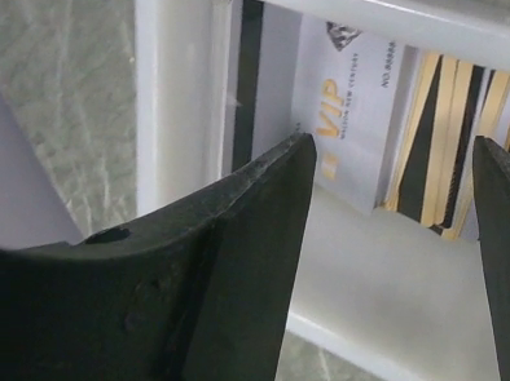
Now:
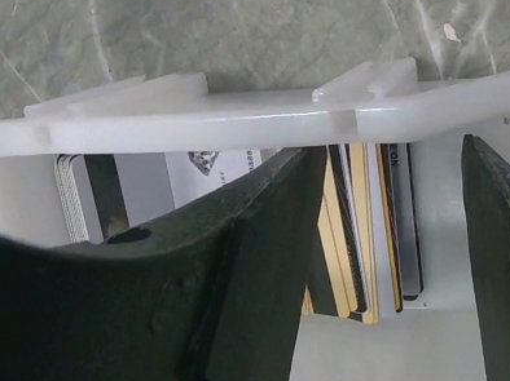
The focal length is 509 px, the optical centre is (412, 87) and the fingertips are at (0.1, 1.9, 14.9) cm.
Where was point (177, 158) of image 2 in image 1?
[314, 24]
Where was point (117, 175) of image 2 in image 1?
[261, 24]
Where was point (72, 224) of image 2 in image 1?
[213, 57]
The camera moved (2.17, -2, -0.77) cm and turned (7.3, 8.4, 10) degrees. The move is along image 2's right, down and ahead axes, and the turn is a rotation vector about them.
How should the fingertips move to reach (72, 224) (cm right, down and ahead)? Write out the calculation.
Match in image 1: (213, 57)
Lens distortion: small
Corrected for the turn = (213, 57) rotated by (-7.3, -8.4, -10) degrees = (123, 167)
Parallax in y = 167 - 224 = -57 px
Pixels from centre = 167 - 87 = 80 px
Depth = (focal length * move down - pixels from centre * move ahead) / parallax = (509 * (-2) - 80 * (-0.77)) / (-57) = (-1018 - (-61.6)) / (-57) = -956.4 / (-57) = 16.8 cm
Right of the camera ≈ -11.4 cm
Down from the camera ≈ 4.6 cm
From the fingertips = (right, down, depth) - fingertips = (-11.4, 4.6, 16.8) - (0.1, 1.9, 14.9) = (-11.5, 2.7, 1.9) cm
Is that point where the fingertips would close? no
